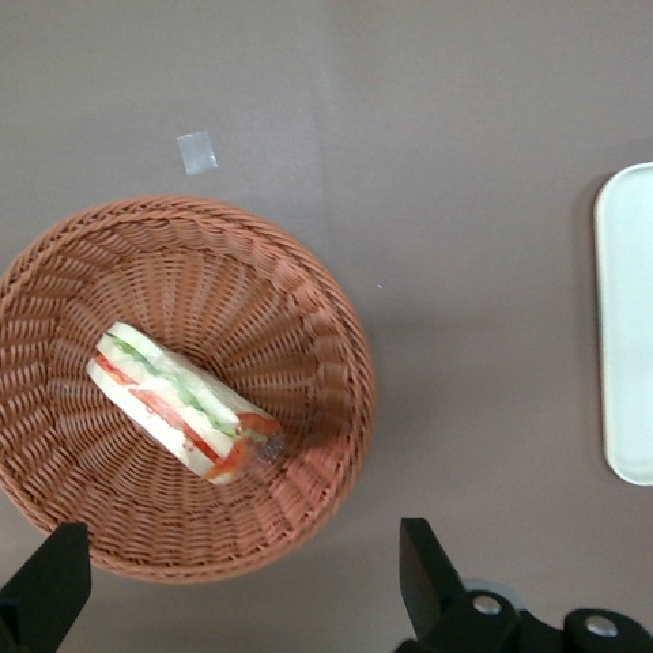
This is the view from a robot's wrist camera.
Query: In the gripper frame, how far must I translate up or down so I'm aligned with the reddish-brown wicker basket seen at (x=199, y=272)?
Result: Up 2.3 in.
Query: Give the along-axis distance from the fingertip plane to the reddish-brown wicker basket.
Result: 10.4 in.
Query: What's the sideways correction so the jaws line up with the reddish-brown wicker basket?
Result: Left 2.0 in.
